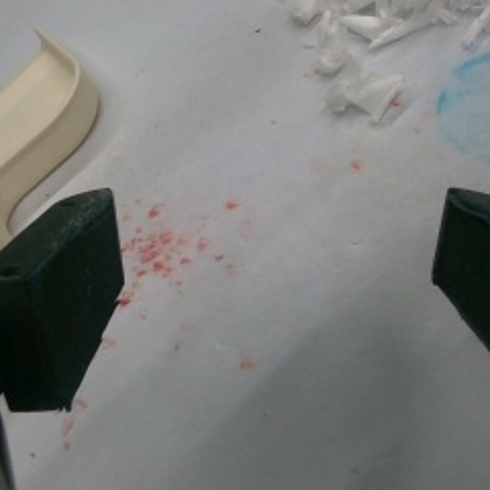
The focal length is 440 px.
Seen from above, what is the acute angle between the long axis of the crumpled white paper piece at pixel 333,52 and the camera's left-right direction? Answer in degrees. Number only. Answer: 82
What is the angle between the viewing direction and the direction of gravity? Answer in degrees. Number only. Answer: 36
